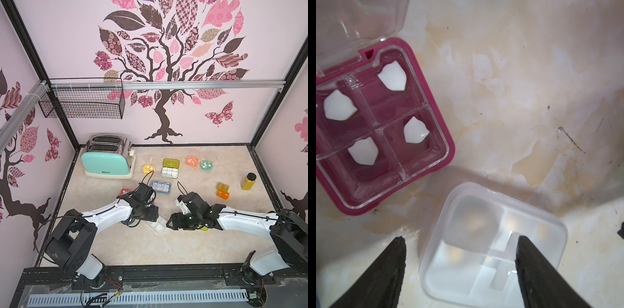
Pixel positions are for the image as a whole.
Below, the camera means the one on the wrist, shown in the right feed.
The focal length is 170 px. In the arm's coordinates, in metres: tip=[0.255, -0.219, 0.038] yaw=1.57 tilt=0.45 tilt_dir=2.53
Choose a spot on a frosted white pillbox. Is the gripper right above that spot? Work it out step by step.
Frosted white pillbox: at (491, 242)
Going straight down, the gripper lands at: (454, 240)
Offset right in the image: about 0.024 m
Offset up in the image: about -0.005 m
Image right, in the arm's axes = (cos(yaw), sin(yaw)) = (cos(1.57), sin(1.57)) = (0.001, 1.000)
Image up, in the arm's axes = (-sin(yaw), cos(yaw)) = (-1.000, 0.001)
Move = offset right * image right + offset up * image up = 0.024 * (0.001, 1.000) + (-0.005) * (-1.000, 0.001) = (0.005, 0.024) m
Goal = tip + move = (0.255, -0.219) + (0.005, 0.024) = (0.260, -0.195) m
Length of the move = sqrt(0.005^2 + 0.024^2) = 0.025 m
Lined up (within 0.02 m)? 0.025 >= 0.02, so no
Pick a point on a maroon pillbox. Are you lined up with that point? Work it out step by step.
Maroon pillbox: at (364, 127)
Going straight down, the gripper lands at: (454, 240)
Offset right in the image: about -0.047 m
Offset up in the image: about 0.062 m
Image right, in the arm's axes = (cos(yaw), sin(yaw)) = (cos(1.57), sin(1.57)) = (0.001, 1.000)
Image up, in the arm's axes = (-sin(yaw), cos(yaw)) = (-1.000, 0.001)
Move = offset right * image right + offset up * image up = -0.047 * (0.001, 1.000) + 0.062 * (-1.000, 0.001) = (-0.062, -0.047) m
Goal = tip + move = (0.255, -0.219) + (-0.062, -0.047) = (0.193, -0.266) m
Length of the move = sqrt((-0.062)^2 + (-0.047)^2) = 0.078 m
Lined up (within 0.02 m)? 0.078 >= 0.02, so no
